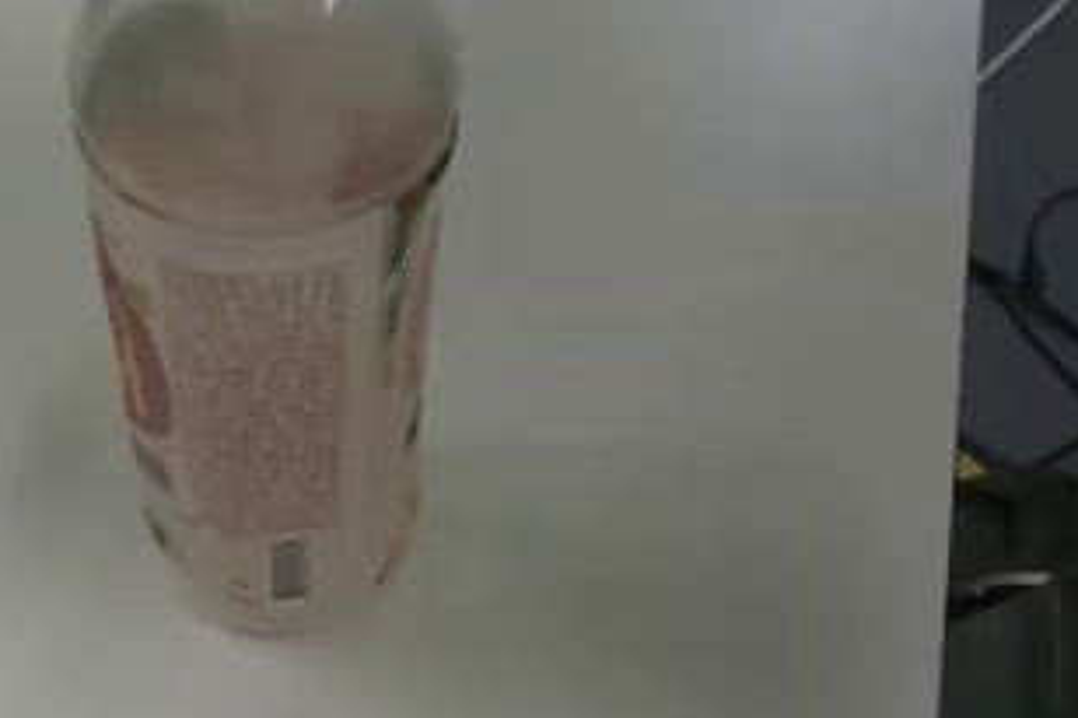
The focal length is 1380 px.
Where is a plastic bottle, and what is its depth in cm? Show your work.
Position in the image: (264, 117)
Endpoints: (89, 168), (455, 106)
Span in pixels = √((455 − 89)² + (168 − 106)²) = 371 px
True span ≈ 6.2 cm
Distance = focal length × true span / span in pixels = 1380 × 6.2 / 371 = 23.1 cm
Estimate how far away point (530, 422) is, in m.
0.383
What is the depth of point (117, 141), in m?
0.219
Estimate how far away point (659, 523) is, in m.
0.368
